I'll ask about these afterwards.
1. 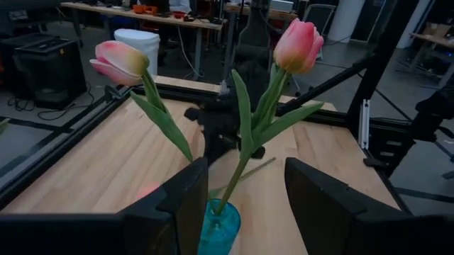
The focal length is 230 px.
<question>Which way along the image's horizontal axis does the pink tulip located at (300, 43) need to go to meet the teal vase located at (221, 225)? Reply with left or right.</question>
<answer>Left</answer>
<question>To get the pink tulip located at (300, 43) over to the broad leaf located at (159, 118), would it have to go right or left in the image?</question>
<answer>Left</answer>
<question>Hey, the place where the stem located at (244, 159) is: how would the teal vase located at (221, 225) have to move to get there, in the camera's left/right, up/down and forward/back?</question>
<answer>Right 0.027 meters / up 0.096 meters / back 0.047 meters</answer>
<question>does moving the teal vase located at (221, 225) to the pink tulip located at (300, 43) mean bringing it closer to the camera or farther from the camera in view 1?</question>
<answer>Closer</answer>
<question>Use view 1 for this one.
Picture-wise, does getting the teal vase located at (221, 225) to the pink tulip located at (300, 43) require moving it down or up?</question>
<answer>Up</answer>
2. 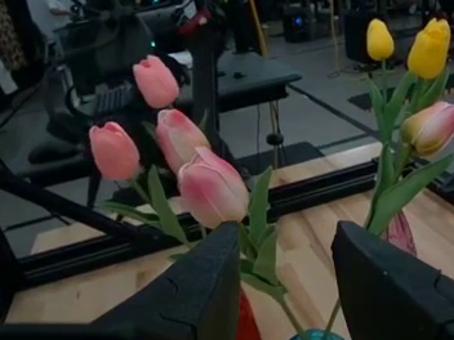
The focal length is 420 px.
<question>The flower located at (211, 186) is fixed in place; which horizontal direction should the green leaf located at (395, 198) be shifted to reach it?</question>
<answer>Left</answer>
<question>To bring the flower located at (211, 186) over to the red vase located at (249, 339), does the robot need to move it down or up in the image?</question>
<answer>Down</answer>
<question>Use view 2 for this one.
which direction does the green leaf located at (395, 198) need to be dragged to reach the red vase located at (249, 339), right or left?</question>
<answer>Left</answer>
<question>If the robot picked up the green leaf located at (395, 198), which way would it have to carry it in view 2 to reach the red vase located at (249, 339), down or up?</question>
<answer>Down</answer>
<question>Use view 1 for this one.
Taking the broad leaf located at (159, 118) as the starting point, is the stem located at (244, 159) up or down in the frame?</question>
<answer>Down</answer>
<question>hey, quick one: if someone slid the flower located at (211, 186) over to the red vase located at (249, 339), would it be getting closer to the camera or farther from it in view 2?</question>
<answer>Farther</answer>
